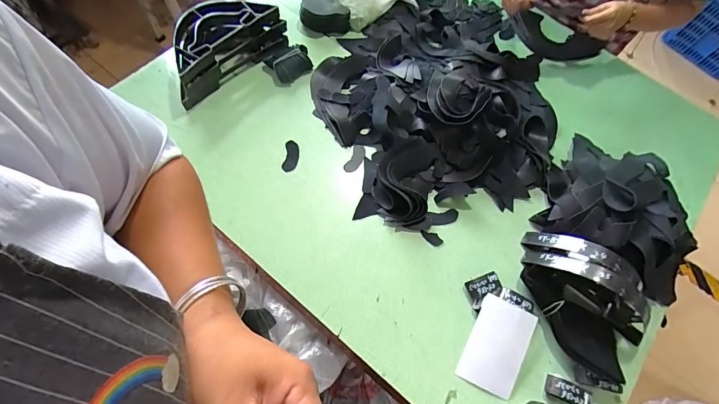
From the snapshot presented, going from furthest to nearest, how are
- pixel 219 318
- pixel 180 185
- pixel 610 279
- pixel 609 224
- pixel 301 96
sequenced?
pixel 301 96, pixel 609 224, pixel 610 279, pixel 180 185, pixel 219 318

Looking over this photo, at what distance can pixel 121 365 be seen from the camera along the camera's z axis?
0.515 ft

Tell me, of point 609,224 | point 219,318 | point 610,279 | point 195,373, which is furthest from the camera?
point 609,224

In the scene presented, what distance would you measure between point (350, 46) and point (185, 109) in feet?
1.337

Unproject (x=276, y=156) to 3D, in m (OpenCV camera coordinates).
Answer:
(-0.176, -0.097, 0.752)

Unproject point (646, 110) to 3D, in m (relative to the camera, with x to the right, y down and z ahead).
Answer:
(0.746, -0.237, 0.925)

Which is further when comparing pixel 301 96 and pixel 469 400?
pixel 301 96

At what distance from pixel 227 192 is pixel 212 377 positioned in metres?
0.548

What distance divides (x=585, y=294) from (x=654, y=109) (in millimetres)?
572

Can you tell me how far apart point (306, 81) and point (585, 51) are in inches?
29.52

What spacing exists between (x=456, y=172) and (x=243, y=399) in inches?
26.25

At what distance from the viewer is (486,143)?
78.5 centimetres

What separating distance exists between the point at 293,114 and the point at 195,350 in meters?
0.634

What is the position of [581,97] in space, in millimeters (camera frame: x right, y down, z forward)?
(573, -271, 919)

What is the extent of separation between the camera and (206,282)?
26.5 cm

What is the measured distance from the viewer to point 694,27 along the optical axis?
1.926m

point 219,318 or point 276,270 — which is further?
point 276,270

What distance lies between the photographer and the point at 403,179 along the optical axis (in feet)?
2.526

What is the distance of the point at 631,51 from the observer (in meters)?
2.179

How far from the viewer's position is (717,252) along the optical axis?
154.2 cm

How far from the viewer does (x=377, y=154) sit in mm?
781

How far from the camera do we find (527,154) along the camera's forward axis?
2.635ft

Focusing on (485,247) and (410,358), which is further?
(485,247)
